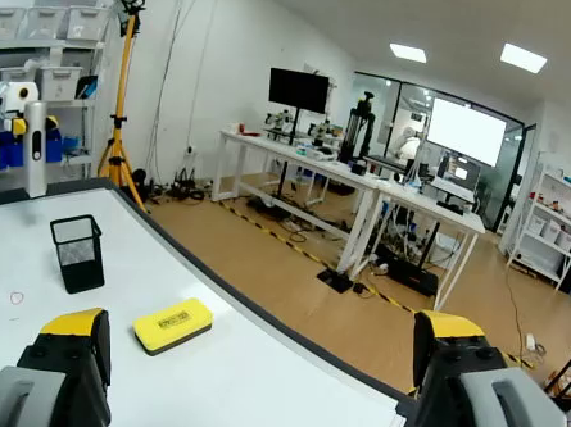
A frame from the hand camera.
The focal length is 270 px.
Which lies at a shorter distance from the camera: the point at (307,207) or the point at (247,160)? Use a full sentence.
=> In the comparison between the point at (307,207) and the point at (247,160), the closer to the camera is the point at (307,207).
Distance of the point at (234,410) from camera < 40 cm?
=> Yes.
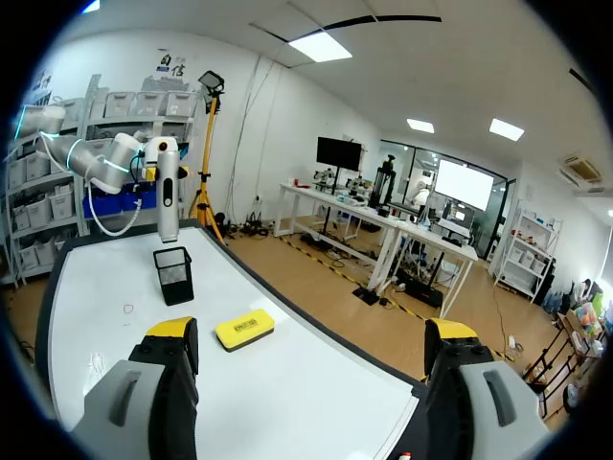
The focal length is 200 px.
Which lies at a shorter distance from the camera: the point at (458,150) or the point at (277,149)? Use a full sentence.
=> In the comparison between the point at (458,150) and the point at (277,149), the closer to the camera is the point at (277,149).
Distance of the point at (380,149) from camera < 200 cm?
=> No.
